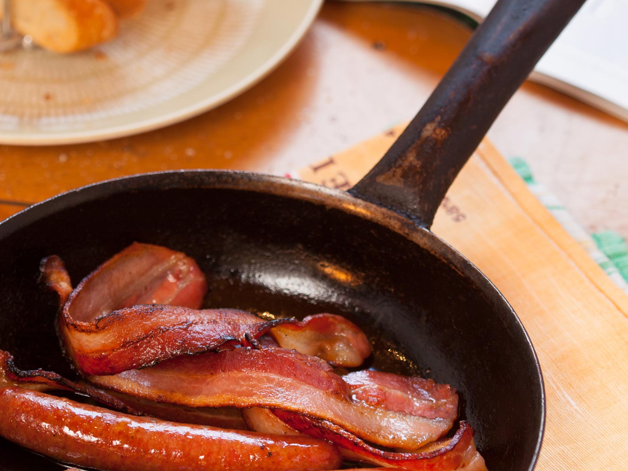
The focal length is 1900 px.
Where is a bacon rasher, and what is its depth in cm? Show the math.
Position in the image: (275, 391)
Opposite edges: (93, 378), (450, 425)
Size in the image = sqrt((450 - 93)**2 + (425 - 378)**2) = 360 px
Real size ~ 11.3 cm
Depth = focal length * real size / size in the image = 1900 * 11.3 / 360 = 59.6 cm
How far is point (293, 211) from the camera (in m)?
0.650
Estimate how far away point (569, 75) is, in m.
0.767
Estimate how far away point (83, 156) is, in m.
0.738
